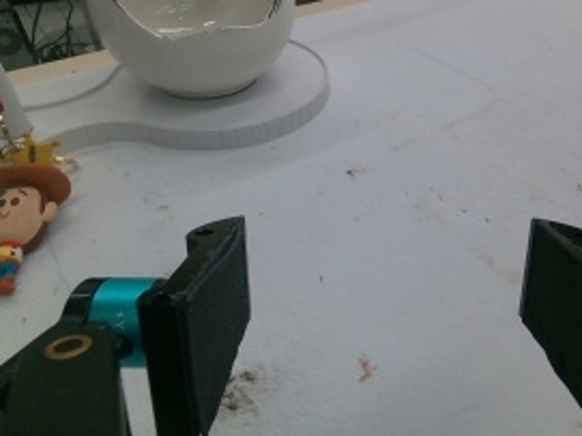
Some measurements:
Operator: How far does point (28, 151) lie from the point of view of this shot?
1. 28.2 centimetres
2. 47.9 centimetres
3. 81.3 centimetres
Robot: 1. 28.2 centimetres
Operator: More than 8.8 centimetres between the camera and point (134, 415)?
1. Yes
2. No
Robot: 1. Yes
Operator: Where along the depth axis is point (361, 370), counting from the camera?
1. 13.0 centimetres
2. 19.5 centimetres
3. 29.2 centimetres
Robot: 2. 19.5 centimetres
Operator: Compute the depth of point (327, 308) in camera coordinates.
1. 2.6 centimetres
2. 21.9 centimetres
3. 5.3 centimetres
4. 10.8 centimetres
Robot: 2. 21.9 centimetres
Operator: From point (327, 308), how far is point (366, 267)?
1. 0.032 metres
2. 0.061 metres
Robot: 1. 0.032 metres
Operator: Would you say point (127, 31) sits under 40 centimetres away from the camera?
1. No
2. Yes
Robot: 2. Yes
